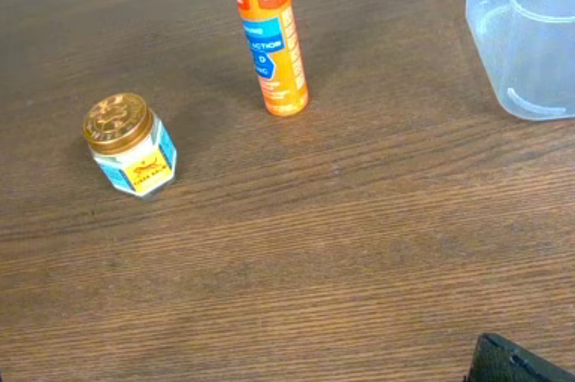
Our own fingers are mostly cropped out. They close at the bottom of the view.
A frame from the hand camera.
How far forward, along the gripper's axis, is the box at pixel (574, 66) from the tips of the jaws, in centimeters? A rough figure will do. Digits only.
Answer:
16
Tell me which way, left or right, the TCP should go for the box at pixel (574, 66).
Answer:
right
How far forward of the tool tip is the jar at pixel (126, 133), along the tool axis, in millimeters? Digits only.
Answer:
177
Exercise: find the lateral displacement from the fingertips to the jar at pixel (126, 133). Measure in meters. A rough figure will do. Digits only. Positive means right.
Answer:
-0.06
